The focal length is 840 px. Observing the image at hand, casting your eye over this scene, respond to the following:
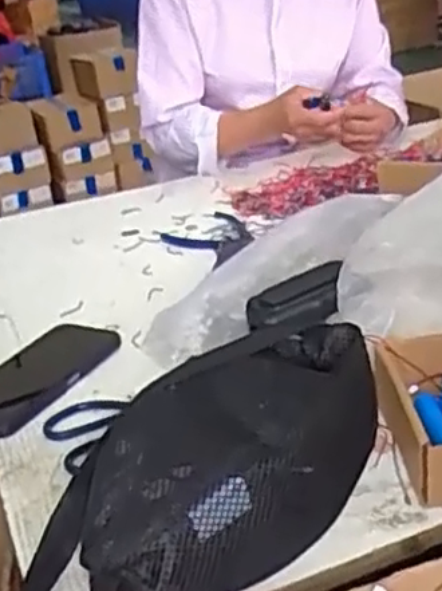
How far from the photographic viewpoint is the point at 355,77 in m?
1.420

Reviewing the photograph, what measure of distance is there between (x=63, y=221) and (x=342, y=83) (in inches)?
21.52

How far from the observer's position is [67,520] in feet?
1.735

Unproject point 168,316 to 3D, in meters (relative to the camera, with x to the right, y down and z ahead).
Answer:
(-0.047, 0.019, 0.753)

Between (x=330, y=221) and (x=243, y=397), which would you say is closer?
(x=243, y=397)

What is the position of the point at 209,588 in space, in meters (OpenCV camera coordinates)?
(-0.006, 0.169, 0.492)

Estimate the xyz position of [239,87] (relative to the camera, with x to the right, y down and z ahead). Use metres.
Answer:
(0.030, -0.339, 1.356)

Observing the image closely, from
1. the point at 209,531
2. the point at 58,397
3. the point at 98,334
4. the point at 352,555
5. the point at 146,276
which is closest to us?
the point at 209,531

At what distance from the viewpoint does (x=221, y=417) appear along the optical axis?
544 mm

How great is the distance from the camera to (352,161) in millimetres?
1264

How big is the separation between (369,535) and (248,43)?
995 millimetres

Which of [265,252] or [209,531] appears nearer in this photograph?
[209,531]

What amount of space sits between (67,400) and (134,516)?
236mm

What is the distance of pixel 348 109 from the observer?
1.183 metres

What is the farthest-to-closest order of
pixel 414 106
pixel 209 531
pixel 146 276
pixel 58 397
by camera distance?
pixel 414 106 → pixel 146 276 → pixel 58 397 → pixel 209 531

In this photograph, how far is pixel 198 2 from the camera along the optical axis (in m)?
1.330

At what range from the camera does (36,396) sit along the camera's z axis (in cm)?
74.5

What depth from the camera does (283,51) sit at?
140.7 cm

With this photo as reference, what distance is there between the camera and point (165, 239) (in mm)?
1077

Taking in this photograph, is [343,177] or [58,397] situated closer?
[58,397]

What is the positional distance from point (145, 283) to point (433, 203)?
0.370 metres

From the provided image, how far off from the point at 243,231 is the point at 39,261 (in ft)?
0.868

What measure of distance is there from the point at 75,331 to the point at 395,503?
395 mm
